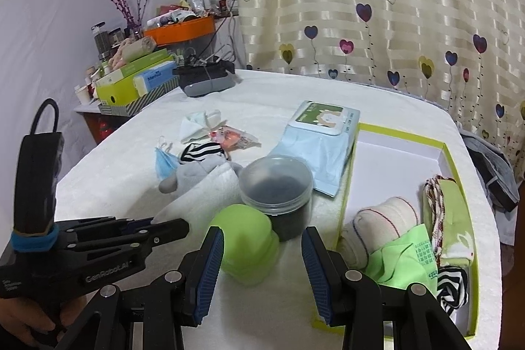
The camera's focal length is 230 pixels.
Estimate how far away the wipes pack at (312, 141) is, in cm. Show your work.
Actual size ~ 7.6 cm
Endpoints: (283, 132), (348, 154)
Size in pixels = sqrt((348 - 283)**2 + (154 - 132)**2) = 69 px
Distance = focal length * actual size / size in pixels = 230 * 7.6 / 69 = 25.3 cm
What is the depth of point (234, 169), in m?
0.234
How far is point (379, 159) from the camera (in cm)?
29.2
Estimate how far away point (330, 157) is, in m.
0.233
